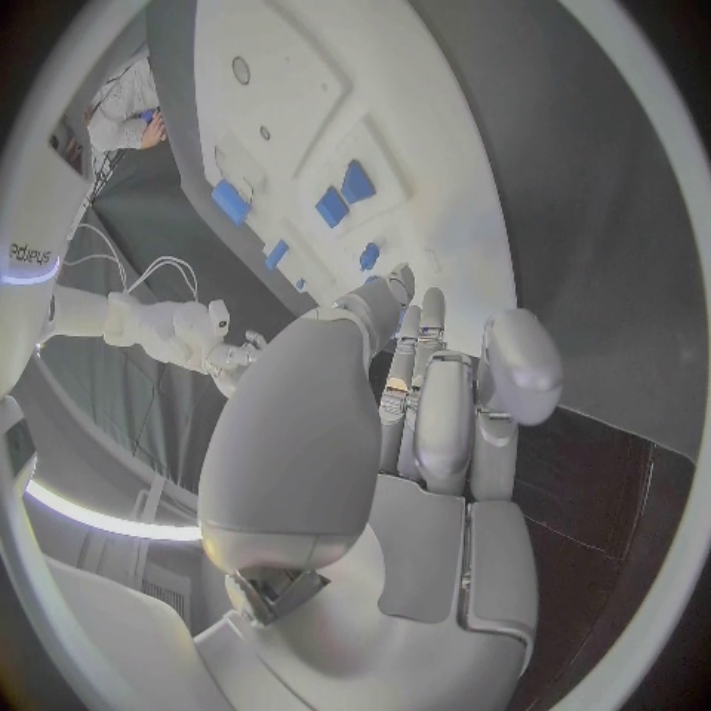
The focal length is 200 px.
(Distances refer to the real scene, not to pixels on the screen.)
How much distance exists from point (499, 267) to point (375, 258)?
101 millimetres

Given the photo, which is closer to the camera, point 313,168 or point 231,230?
point 313,168

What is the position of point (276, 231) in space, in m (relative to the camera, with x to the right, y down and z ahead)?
(-0.128, -0.155, 0.273)

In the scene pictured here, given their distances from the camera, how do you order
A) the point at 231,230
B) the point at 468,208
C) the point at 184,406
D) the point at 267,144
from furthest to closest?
the point at 184,406, the point at 231,230, the point at 267,144, the point at 468,208

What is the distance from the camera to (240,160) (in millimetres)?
164

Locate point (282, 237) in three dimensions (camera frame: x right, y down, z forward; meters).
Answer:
(-0.109, -0.135, 0.254)

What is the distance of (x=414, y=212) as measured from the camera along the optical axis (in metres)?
0.130

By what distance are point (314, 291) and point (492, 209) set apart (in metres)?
0.302

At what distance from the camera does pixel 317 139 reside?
0.119m

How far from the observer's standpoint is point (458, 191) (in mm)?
98

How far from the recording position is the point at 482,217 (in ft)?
0.330

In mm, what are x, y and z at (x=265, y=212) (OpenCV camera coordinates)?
(-138, -171, 251)

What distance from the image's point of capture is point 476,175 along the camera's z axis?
8.4cm

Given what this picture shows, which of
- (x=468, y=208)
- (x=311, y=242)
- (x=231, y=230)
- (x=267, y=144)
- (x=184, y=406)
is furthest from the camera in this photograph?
(x=184, y=406)

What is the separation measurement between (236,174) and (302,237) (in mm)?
110

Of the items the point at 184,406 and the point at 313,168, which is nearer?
the point at 313,168

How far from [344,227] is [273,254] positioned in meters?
0.148

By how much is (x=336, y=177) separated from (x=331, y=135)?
27mm

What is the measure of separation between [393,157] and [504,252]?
88 millimetres

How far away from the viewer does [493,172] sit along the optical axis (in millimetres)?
78

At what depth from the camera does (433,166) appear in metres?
0.096

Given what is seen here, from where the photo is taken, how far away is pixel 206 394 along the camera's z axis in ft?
3.495

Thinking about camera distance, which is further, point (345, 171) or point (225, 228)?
point (225, 228)
